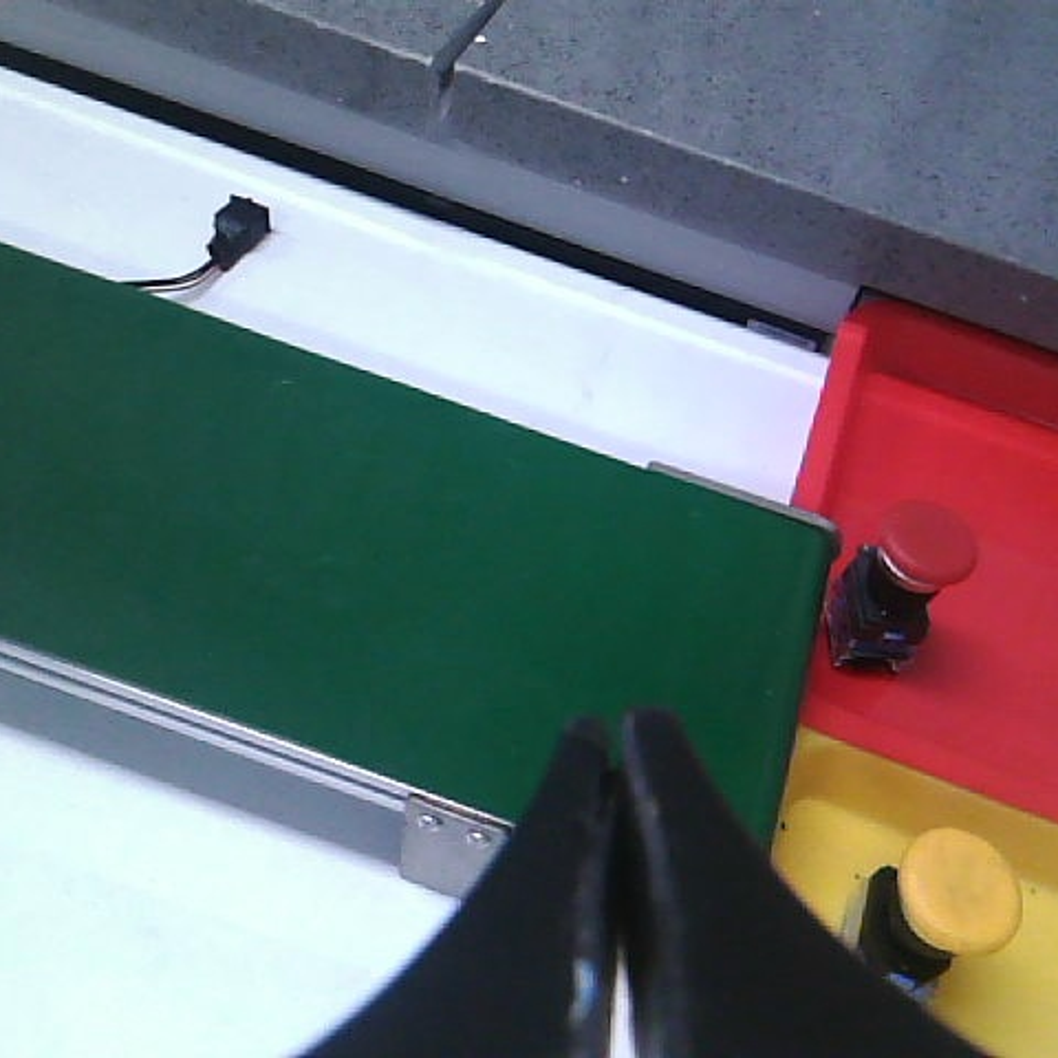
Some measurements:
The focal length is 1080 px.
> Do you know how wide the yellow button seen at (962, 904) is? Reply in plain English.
Side to side, the width of the yellow button seen at (962, 904) is about 3.7 centimetres.
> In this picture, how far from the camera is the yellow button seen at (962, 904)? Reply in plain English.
The camera's distance to the yellow button seen at (962, 904) comes out to 32.7 centimetres.
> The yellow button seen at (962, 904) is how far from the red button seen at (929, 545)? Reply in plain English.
The 3D distance between the red button seen at (929, 545) and the yellow button seen at (962, 904) comes to 13.1 centimetres.
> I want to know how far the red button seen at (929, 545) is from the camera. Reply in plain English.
Looking through the camera, the red button seen at (929, 545) is about 40.4 centimetres away.
